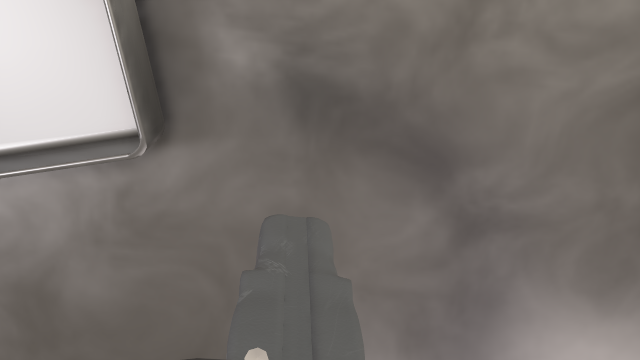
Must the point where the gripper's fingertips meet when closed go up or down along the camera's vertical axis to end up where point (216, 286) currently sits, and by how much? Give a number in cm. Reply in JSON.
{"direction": "down", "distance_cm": 3.8}

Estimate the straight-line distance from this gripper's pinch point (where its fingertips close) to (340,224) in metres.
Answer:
0.102

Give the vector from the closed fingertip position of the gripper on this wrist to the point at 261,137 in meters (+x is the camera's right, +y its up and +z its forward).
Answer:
(-0.020, 0.040, 0.084)

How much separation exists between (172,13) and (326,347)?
181 mm

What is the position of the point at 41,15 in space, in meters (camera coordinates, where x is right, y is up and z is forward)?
(-0.122, 0.072, 0.226)

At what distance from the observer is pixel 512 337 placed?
0.295 m

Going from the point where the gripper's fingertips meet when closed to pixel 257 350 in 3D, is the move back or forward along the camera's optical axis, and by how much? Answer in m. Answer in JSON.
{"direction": "back", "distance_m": 0.116}

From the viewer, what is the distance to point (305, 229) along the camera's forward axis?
0.155 m

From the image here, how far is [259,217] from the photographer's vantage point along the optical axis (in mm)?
265

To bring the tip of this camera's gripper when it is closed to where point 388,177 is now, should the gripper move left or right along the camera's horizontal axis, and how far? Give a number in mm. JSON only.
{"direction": "right", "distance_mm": 43}

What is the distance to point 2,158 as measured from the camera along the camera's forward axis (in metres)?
0.240

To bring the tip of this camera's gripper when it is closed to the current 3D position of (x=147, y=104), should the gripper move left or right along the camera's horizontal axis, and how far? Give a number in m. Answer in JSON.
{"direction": "left", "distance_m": 0.065}

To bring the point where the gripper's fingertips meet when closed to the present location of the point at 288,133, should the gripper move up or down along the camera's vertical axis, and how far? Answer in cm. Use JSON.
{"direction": "up", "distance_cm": 4.2}

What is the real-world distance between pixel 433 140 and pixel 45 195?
7.62 inches

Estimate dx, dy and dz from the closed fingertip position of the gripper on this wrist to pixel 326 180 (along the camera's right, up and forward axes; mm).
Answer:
(12, 19, 92)

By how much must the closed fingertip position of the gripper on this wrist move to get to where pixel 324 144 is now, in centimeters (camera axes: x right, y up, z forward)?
(1.0, 3.7, 8.6)

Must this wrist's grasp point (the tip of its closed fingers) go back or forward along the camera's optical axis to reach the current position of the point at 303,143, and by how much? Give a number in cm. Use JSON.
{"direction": "forward", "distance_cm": 8.6}

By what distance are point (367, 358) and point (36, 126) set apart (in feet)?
0.692

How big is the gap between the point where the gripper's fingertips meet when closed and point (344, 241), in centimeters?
10.7

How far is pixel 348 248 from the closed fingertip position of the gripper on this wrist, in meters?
0.109
